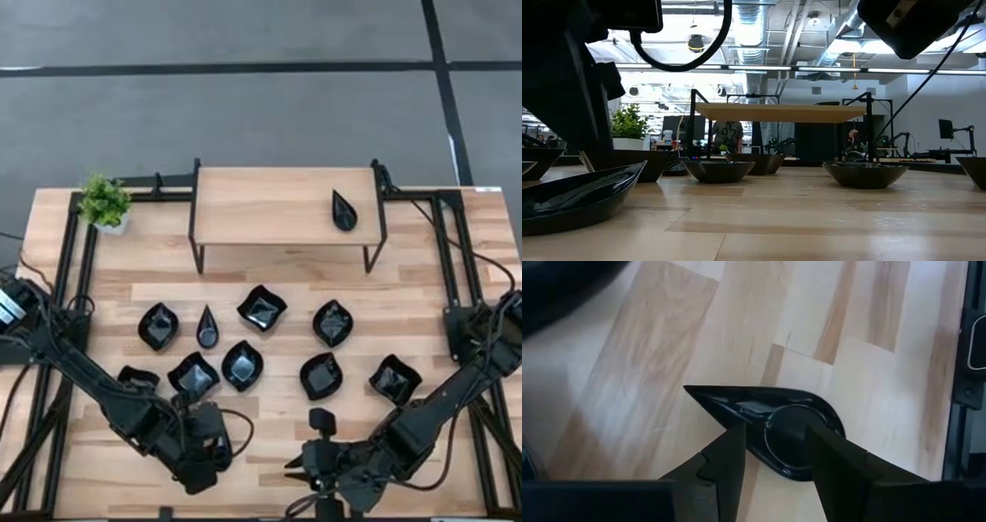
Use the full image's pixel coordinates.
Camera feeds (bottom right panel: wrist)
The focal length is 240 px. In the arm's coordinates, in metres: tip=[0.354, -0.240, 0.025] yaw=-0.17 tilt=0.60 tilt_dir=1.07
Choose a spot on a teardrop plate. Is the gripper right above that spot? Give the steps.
Teardrop plate: at (739, 402)
Where the gripper would land: (766, 436)
Error right in the image: about -0.016 m
Error up in the image: about 0.017 m
Image right, in the arm's axes = (cos(yaw), sin(yaw)) = (cos(-0.17), sin(-0.17)) = (0.986, -0.169)
Image up, in the arm's axes = (-sin(yaw), cos(yaw)) = (0.169, 0.986)
Move = error right * image right + error up * image up = -0.016 * (0.986, -0.169) + 0.017 * (0.169, 0.986) = (-0.013, 0.019) m
Goal = tip + move = (0.354, -0.240) + (-0.013, 0.019) = (0.341, -0.221) m
Distance to move = sqrt((-0.013)^2 + 0.019^2) = 0.023 m
Lined up (within 0.02 m)? 0.023 >= 0.02, so no
